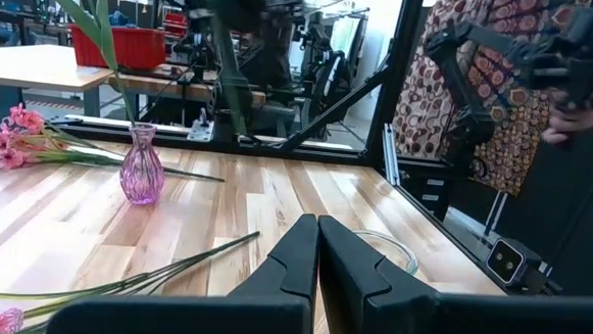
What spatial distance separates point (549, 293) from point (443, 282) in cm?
11.3

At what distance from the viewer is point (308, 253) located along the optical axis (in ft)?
0.245

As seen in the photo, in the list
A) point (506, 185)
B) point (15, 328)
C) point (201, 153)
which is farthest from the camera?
point (506, 185)

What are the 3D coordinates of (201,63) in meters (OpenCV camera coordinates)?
(-0.521, -0.564, 1.807)

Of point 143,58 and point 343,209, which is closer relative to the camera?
point 343,209

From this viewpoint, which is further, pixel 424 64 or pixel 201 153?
pixel 424 64

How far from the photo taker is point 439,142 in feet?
10.367

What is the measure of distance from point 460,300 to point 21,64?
202.1 centimetres

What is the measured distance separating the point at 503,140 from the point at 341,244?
2.881 m

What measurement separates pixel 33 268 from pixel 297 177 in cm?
45.3

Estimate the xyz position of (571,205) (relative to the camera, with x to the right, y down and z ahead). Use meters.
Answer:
(1.748, 0.248, 2.112)

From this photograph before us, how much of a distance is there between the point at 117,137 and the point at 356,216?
1.745 feet

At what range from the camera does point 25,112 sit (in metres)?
0.560

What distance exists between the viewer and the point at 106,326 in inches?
1.31

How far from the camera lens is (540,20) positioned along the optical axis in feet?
7.494

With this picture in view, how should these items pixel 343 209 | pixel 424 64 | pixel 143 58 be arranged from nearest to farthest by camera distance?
pixel 343 209 → pixel 143 58 → pixel 424 64

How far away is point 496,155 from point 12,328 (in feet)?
9.539

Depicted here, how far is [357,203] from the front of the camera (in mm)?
604

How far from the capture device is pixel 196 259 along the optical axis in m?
0.373

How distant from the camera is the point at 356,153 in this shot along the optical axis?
2.783ft

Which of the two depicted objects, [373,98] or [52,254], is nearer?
[52,254]

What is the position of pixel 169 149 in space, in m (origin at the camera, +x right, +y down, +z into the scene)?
(-0.274, -0.037, 0.709)

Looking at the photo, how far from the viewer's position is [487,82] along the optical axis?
264.5 centimetres
